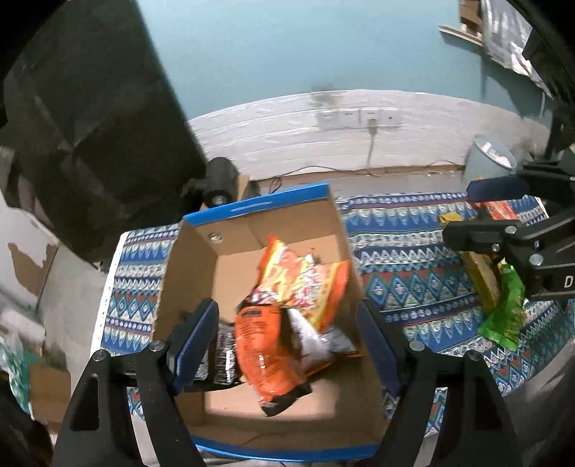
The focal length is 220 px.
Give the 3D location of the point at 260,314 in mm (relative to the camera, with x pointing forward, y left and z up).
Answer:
(228, 28, -78)

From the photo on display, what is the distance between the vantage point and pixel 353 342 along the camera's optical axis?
0.223 metres

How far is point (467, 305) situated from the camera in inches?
9.99

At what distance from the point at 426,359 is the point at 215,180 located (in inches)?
33.38

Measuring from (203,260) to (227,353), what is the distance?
16.1cm

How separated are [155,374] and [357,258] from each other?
0.307 metres

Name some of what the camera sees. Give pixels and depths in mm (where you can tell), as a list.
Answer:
- black-and-white packet (223, 359): 241 mm
- orange packet (266, 359): 199 mm
- yellow-orange packet (302, 284): 210 mm
- green packet (503, 323)

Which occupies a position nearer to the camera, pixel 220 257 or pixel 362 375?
pixel 362 375

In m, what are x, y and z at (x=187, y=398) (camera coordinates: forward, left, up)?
(0.210, 0.127, -0.202)

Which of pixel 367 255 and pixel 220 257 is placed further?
pixel 220 257

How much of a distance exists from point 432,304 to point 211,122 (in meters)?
0.901

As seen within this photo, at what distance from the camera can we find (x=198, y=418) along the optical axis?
21.1 centimetres

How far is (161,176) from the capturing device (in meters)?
0.614

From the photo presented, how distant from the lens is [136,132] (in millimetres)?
467

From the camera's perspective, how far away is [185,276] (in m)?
0.291

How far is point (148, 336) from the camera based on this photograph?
330 millimetres

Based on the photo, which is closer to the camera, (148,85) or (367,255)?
(367,255)

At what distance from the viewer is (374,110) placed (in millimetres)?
693
